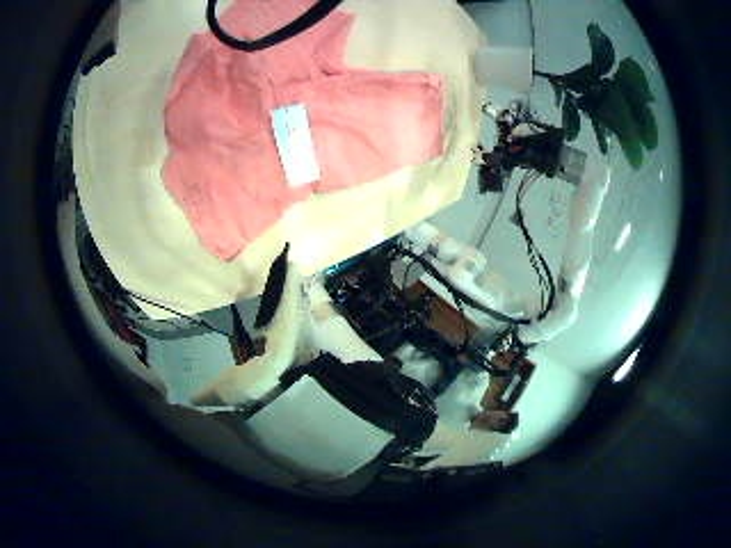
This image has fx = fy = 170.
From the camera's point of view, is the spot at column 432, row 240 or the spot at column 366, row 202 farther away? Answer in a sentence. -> It would be the spot at column 432, row 240.
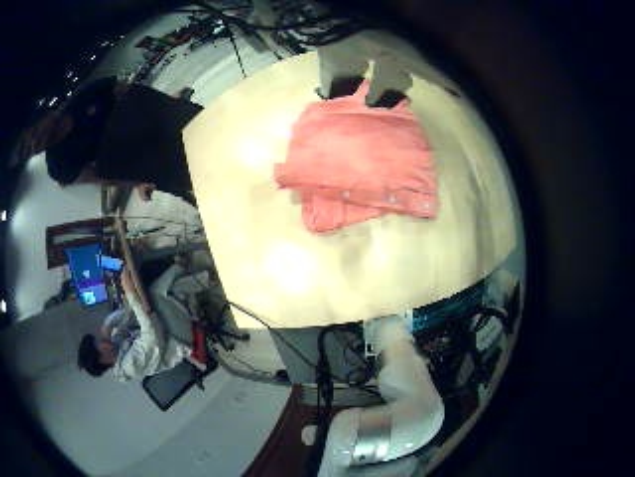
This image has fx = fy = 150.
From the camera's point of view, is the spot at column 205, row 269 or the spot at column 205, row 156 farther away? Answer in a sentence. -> It would be the spot at column 205, row 269.
